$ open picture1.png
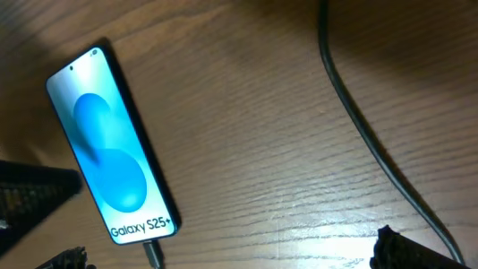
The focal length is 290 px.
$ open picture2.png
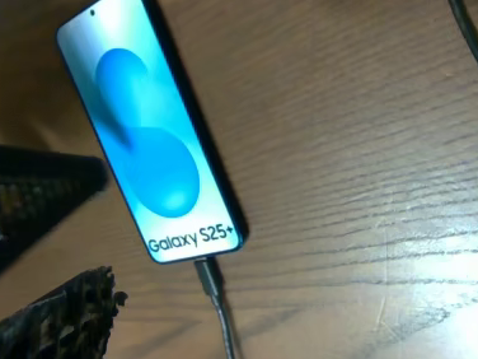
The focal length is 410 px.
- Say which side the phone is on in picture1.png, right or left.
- left
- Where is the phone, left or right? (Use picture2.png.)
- left
